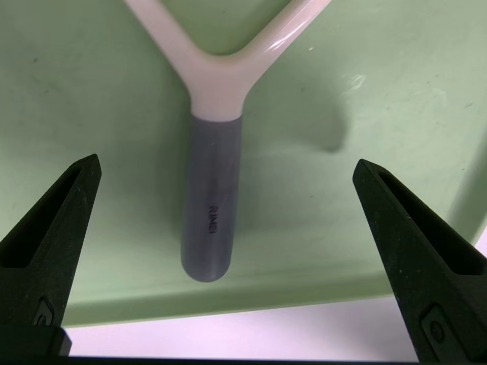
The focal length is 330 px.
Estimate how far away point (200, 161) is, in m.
0.12
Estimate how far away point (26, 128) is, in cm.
12.4
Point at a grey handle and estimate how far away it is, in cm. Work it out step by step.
Pixel: (214, 155)
Endpoints: (186, 196), (236, 200)
Size in the image = √((236 - 186)² + (200 - 196)²) = 50 px
True size ≈ 1.9 cm
Depth = focal length · true size / size in the image = 330 · 1.9 / 50 = 12.5 cm
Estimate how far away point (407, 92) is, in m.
0.12
